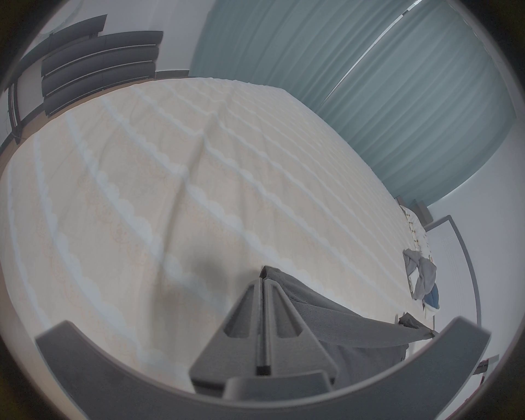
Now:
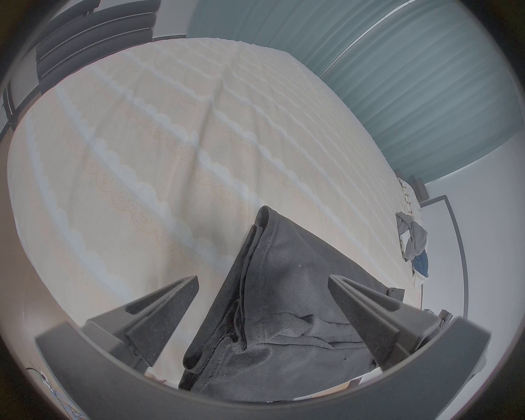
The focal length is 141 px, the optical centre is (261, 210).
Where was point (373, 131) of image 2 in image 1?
[372, 162]
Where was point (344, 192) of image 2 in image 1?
[348, 260]
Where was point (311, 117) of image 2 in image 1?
[310, 168]
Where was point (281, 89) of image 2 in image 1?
[277, 137]
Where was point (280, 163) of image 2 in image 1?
[272, 252]
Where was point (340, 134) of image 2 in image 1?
[342, 180]
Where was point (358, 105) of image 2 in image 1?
[355, 137]
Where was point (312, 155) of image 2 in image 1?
[312, 224]
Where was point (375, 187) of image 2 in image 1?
[381, 233]
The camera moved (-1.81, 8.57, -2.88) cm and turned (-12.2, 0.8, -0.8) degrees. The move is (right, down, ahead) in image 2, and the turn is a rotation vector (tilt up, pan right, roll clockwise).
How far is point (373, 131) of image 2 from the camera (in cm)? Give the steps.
Same point in image 1: (372, 162)
Lens distortion: too large to triangulate
Estimated depth ~ 105.4 cm
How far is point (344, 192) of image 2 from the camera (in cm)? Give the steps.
Same point in image 1: (348, 260)
Lens distortion: too large to triangulate
Estimated depth ~ 28.4 cm
